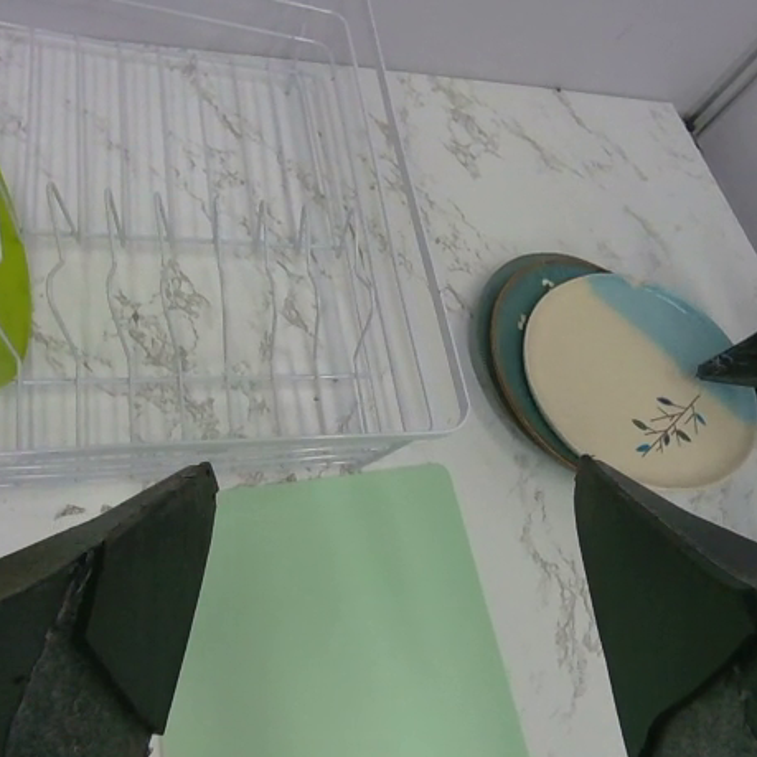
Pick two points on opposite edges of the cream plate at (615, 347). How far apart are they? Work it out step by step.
Actual size ≈ 21.2 cm
Edge pixels: (526, 327), (756, 435)
Size in pixels = √((756 - 526)² + (435 - 327)²) = 254 px
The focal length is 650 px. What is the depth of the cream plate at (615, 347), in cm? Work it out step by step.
Depth = focal length · actual size / size in pixels = 650 · 21.2 / 254 = 54.3 cm
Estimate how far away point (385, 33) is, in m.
0.615
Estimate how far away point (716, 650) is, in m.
0.082
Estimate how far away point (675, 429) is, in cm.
52.1
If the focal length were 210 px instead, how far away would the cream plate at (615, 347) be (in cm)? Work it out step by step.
Depth = focal length · actual size / size in pixels = 210 · 21.2 / 254 = 17.5 cm
